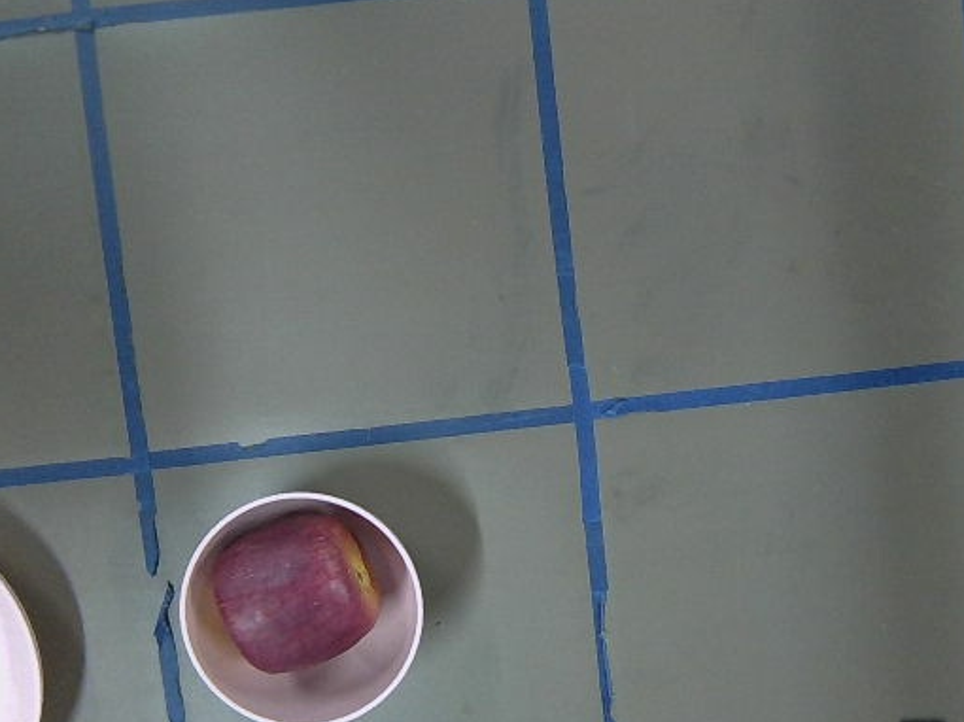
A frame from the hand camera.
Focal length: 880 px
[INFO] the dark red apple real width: 7.2 centimeters
